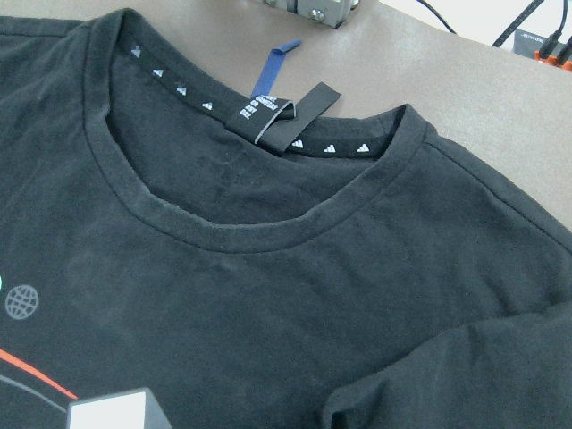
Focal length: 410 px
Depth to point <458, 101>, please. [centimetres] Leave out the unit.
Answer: 25.5
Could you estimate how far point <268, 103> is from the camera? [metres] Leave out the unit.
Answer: 0.243
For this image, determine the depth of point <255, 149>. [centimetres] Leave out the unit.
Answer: 24.0
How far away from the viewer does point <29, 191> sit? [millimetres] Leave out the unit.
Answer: 231
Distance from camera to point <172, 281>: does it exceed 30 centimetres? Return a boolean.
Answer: False
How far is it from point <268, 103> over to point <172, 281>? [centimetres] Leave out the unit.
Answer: 11.5
